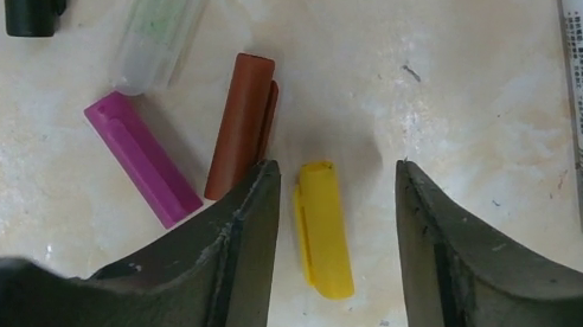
Which lies nearer to the arm's fingertips, the yellow cap near (x=315, y=193) or the purple cap near (x=166, y=190)?

the yellow cap

